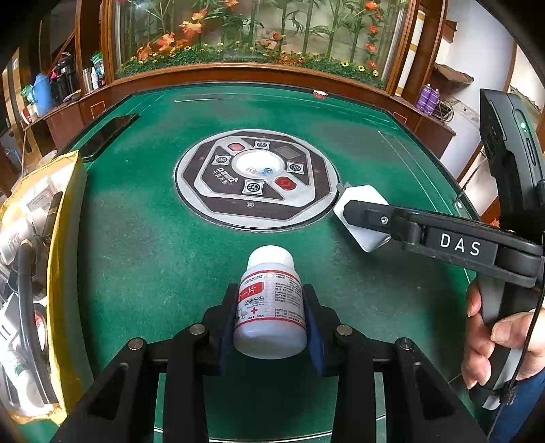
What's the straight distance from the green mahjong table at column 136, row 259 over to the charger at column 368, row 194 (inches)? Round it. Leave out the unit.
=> 8
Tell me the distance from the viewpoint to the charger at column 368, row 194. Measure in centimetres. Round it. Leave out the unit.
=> 16
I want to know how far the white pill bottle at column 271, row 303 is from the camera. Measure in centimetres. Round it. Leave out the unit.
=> 9
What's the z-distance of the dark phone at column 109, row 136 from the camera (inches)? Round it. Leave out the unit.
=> 10
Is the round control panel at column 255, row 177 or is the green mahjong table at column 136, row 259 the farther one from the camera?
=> round control panel
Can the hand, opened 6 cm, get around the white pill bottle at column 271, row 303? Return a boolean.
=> true
